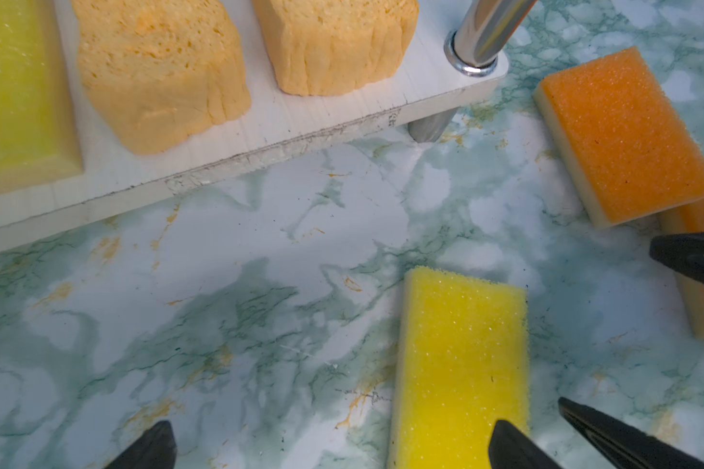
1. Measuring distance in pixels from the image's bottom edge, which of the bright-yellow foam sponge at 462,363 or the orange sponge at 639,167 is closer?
The bright-yellow foam sponge
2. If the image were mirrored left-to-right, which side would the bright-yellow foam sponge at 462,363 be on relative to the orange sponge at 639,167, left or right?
Right
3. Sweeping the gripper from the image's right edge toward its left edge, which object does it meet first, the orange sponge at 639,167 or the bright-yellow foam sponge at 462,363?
The orange sponge
